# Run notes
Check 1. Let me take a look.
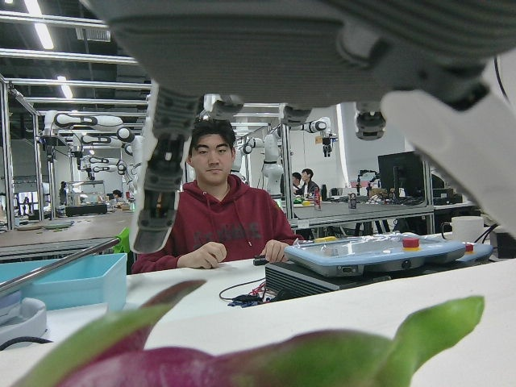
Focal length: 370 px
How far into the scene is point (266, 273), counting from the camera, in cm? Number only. 79.7
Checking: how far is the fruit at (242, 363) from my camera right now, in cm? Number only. 10.1
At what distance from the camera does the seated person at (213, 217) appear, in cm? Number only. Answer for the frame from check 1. 139.4
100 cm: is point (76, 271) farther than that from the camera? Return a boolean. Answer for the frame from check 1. False
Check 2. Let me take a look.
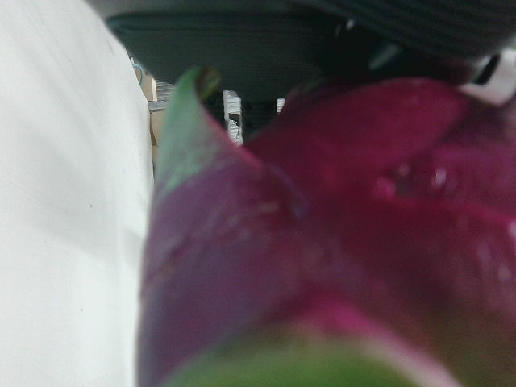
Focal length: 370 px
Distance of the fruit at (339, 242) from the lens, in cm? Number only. 6.9
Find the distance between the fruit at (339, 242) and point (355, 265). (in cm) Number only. 0.5
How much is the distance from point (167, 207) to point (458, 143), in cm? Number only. 6.5
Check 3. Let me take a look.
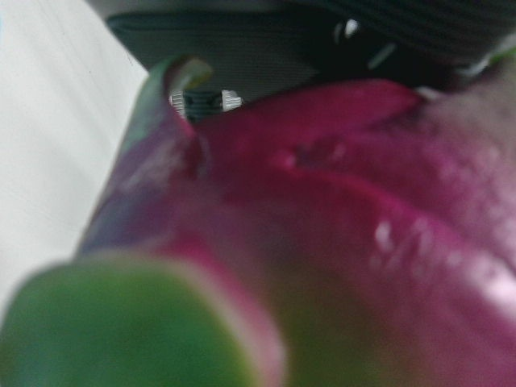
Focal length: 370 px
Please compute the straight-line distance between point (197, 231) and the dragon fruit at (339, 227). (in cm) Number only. 2.9
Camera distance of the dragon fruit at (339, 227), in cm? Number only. 7.5
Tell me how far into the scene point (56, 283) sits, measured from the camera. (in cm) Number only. 7.9
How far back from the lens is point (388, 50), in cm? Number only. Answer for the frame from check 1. 7.6
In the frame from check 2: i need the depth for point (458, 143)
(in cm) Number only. 7.9
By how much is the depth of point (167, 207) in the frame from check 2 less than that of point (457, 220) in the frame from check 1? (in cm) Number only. 103.0
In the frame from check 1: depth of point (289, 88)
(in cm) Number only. 9.7
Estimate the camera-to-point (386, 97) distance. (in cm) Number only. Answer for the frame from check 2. 8.2
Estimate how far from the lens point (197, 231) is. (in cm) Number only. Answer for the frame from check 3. 7.9
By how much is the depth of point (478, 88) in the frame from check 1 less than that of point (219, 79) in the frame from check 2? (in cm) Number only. 2.6
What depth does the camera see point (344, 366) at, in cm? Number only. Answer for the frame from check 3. 6.8
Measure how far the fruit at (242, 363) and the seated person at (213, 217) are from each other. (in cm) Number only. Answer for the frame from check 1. 130.4
